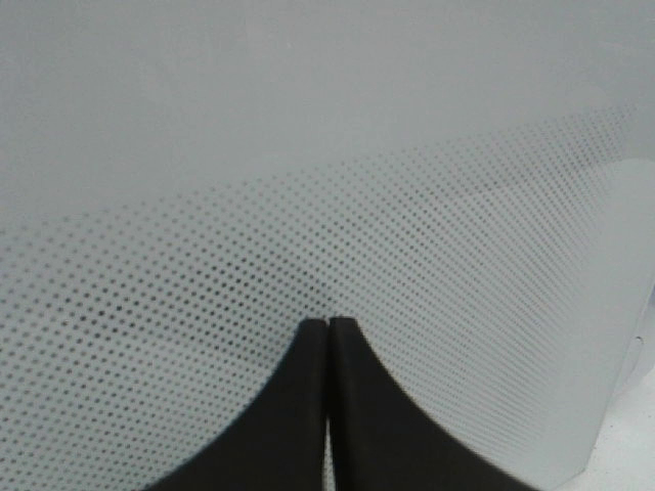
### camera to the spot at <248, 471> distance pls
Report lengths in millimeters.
62 mm

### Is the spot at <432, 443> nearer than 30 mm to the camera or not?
No

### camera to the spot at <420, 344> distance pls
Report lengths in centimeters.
16.6 cm

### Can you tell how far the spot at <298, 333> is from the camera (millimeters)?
107 mm

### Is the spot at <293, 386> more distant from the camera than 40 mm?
Yes

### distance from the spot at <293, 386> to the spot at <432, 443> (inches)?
1.0 in

